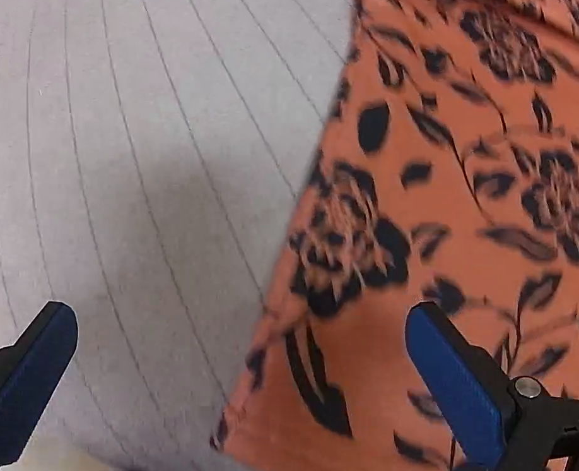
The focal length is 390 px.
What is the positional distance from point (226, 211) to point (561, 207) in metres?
0.20

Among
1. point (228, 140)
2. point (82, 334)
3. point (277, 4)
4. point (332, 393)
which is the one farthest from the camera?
point (277, 4)

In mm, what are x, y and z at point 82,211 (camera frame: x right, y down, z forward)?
(-131, -13, 225)

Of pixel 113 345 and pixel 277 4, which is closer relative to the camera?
pixel 113 345

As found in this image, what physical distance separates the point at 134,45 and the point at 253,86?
11.5 cm

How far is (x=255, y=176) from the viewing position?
0.734 ft

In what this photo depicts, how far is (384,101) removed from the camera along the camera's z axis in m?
0.22

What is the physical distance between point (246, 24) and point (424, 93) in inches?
5.66

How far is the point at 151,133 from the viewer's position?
23.8 cm

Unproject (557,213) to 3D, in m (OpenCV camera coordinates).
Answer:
(0.162, -0.007, 0.194)

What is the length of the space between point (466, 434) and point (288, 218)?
6.05 inches

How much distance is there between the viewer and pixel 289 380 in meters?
0.17

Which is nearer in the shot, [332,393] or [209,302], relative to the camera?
[332,393]

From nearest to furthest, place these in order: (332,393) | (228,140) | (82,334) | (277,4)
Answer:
(332,393), (82,334), (228,140), (277,4)

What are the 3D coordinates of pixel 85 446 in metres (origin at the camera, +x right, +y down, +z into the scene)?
(-0.109, 0.124, 0.177)

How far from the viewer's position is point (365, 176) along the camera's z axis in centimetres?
20.8

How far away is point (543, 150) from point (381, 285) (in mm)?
141

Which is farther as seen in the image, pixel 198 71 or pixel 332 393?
pixel 198 71

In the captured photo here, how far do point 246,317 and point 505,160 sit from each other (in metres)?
0.17

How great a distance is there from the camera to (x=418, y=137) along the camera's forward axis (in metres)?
0.21

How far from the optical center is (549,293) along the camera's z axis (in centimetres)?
18.0

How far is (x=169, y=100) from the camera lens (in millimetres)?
246

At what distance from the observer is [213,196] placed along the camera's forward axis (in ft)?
0.73
